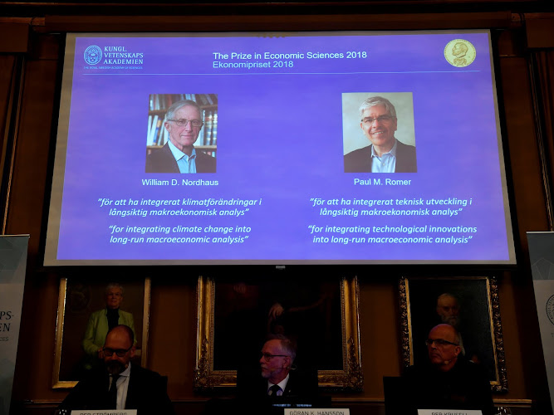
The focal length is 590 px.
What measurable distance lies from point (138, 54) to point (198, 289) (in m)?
1.92

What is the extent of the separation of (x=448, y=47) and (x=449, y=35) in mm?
108

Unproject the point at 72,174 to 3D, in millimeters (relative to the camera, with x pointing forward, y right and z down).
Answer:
(4410, -1527, -245)

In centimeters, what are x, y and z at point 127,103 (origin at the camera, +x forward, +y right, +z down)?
(456, -115, -80)

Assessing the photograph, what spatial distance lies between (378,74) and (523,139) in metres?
1.27

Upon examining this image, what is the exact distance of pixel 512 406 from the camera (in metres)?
4.15

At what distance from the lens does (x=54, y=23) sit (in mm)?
4712

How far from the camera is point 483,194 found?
14.3 feet

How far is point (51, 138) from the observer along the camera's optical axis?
4.45 m

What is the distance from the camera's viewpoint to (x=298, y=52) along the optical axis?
467 centimetres

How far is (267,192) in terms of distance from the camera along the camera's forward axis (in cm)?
438

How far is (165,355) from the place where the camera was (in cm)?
430

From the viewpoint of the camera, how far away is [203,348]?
4229 mm

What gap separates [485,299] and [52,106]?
12.0 feet

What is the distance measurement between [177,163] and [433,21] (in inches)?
90.7

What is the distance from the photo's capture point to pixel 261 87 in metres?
4.59

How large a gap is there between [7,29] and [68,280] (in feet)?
7.00

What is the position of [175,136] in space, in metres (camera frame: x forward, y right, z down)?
(4.50, -0.77, -0.54)
